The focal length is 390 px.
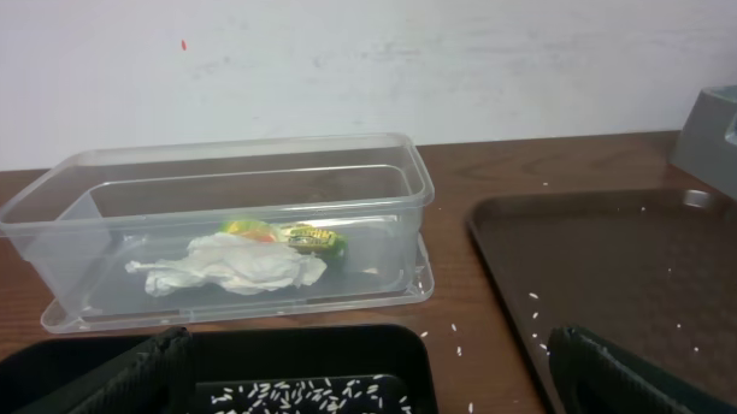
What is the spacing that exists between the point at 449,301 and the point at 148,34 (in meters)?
0.495

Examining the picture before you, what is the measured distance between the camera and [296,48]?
523 mm

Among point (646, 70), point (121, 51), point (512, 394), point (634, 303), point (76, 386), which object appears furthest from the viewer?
point (646, 70)

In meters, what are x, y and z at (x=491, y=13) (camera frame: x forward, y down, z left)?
(0.520, -0.259, -0.165)

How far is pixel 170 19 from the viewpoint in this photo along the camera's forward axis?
494mm

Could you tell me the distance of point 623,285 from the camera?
33.4cm

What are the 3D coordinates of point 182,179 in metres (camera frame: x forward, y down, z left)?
(0.386, -0.027, 0.184)

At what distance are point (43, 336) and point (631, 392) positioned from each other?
402 millimetres

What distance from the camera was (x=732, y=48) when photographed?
22.41 inches

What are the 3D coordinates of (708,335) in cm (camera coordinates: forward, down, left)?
(28.7, 9.6, -25.3)

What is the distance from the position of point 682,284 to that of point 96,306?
1.644 feet

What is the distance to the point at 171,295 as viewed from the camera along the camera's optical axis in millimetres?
320

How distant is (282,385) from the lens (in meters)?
0.265

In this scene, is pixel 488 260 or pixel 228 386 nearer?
pixel 228 386

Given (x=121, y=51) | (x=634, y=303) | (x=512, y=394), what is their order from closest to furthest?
1. (x=512, y=394)
2. (x=634, y=303)
3. (x=121, y=51)

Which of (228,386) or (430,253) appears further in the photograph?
(430,253)

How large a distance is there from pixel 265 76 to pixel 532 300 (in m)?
0.436

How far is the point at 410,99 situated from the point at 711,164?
15.31 inches

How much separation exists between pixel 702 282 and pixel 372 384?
0.988ft

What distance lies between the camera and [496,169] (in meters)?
0.533

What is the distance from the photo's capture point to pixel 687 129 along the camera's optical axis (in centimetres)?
50.9

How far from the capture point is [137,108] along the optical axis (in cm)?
54.6

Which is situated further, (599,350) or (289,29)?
(289,29)
